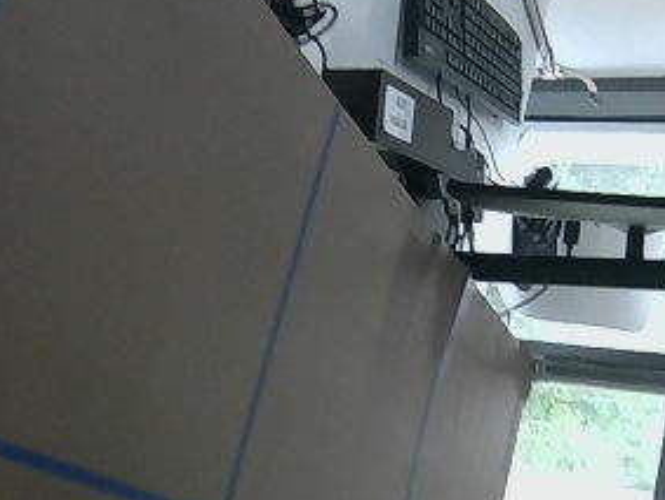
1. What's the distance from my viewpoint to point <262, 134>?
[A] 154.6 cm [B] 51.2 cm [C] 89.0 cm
[C] 89.0 cm
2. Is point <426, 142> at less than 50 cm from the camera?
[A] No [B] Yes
[A] No
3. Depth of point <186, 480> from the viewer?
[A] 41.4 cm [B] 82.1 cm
[B] 82.1 cm
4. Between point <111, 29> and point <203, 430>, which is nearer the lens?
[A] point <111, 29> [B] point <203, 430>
[A] point <111, 29>
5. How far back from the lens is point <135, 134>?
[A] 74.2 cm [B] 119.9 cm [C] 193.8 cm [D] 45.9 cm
[A] 74.2 cm
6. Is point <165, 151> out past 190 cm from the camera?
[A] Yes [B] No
[B] No
